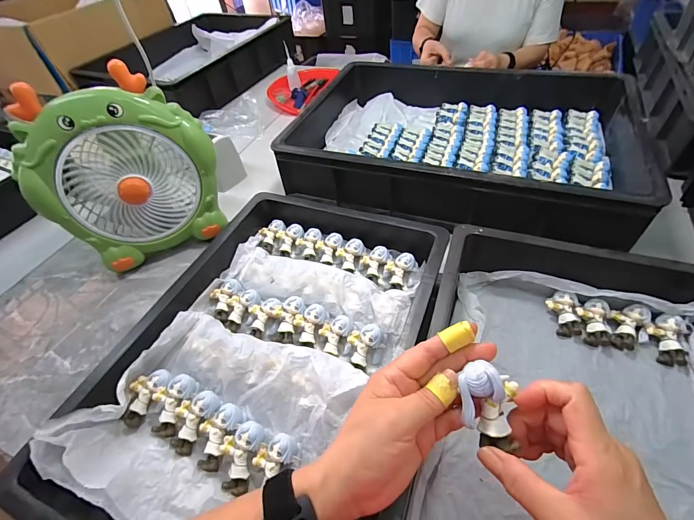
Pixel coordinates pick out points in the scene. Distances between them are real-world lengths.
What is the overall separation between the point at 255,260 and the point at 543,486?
1.355 feet

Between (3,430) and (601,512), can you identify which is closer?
(601,512)

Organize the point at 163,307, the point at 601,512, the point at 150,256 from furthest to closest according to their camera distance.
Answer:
the point at 150,256, the point at 163,307, the point at 601,512

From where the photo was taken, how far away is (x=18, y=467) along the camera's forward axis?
1.031 ft

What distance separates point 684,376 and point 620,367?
0.202 feet

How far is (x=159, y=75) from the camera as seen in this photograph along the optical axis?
48.80 inches

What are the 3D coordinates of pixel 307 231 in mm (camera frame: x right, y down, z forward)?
(-61, -44, 532)

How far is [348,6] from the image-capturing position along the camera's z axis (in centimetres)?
220.6

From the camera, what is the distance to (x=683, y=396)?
373 millimetres

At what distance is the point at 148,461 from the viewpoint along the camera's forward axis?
1.128 ft

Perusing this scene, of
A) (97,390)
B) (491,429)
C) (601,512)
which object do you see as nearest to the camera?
(601,512)

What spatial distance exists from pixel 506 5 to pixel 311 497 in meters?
1.26

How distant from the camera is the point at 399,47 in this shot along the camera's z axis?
7.047 feet

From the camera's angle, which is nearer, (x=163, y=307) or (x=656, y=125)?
(x=163, y=307)

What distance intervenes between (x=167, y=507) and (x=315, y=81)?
106.2cm

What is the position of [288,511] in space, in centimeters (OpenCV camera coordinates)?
(-3.5, 15.4, 20.8)

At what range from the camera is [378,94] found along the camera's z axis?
0.83 metres

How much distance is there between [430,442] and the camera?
254mm

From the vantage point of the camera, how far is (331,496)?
210 millimetres

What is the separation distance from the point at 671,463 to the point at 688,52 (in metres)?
0.72

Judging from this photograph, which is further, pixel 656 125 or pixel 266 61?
pixel 266 61

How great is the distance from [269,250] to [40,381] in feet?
1.23

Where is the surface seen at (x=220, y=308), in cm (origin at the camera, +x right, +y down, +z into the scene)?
(-17.2, 6.6, 46.4)
